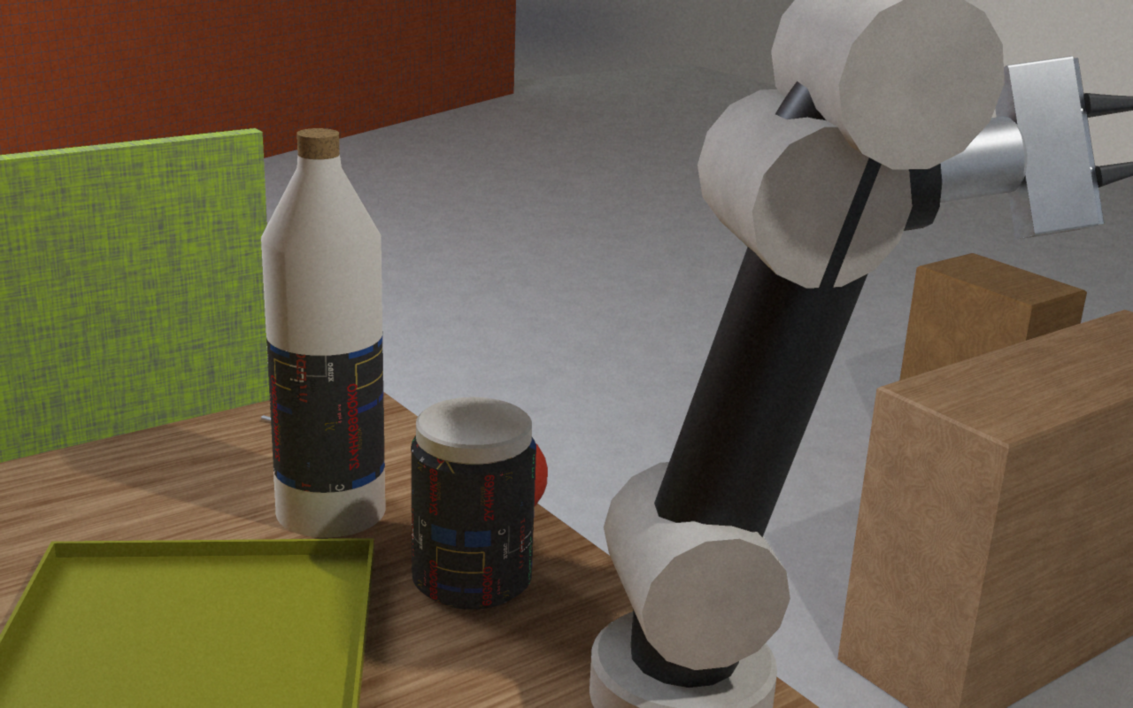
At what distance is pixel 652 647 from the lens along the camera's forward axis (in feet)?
2.610

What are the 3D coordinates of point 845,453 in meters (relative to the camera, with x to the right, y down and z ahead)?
(0.587, 0.209, 2.703)

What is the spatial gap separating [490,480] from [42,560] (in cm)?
33.9

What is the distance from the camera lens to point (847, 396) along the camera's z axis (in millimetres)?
2974

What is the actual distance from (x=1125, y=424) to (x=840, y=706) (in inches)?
23.04

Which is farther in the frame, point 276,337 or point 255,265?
point 255,265

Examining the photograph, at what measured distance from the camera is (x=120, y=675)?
0.835 m

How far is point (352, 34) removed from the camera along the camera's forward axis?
16.514 feet

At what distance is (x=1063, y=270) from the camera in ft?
12.849

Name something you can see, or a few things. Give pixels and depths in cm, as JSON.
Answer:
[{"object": "bottle", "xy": [325, 348], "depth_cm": 94.8}]

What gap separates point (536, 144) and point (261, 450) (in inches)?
162.13

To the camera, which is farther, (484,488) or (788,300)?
(484,488)

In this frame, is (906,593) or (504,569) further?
(906,593)

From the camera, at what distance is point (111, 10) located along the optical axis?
4050 millimetres

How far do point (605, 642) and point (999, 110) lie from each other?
410 millimetres

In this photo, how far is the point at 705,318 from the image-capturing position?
3413 mm

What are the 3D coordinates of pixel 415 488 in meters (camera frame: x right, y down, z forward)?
(-0.107, 0.095, 0.908)

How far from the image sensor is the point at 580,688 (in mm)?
847
